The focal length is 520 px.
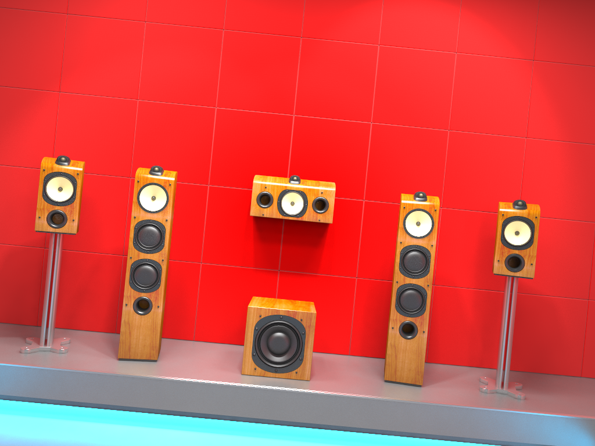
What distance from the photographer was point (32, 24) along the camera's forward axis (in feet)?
10.8

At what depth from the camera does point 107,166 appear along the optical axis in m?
3.28

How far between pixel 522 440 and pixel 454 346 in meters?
0.84

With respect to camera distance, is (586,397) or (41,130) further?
(41,130)

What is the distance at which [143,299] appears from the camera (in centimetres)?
274

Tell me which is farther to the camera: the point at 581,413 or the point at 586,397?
the point at 586,397

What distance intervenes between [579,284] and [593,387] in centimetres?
63

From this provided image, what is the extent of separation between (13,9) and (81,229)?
147cm

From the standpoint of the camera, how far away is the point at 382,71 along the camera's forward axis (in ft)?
10.8

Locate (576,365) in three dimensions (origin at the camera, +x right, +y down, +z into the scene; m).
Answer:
(1.80, 0.92, 3.32)

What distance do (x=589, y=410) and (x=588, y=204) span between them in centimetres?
133

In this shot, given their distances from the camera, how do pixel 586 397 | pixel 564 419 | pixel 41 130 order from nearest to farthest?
pixel 564 419, pixel 586 397, pixel 41 130

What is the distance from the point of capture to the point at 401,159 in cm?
330

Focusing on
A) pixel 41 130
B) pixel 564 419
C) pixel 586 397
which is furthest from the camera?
pixel 41 130

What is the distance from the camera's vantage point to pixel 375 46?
3.30 m

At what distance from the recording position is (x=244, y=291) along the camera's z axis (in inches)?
130

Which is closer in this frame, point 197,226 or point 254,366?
point 254,366

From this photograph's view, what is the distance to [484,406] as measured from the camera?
8.36 ft

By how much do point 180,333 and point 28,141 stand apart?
1.56 m

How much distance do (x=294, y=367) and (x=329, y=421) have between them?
12.8 inches

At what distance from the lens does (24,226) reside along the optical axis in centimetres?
328

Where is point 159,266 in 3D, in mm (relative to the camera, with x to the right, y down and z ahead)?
(-737, 231, 2751)

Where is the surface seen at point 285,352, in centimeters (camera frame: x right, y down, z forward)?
(-6, 68, 269)
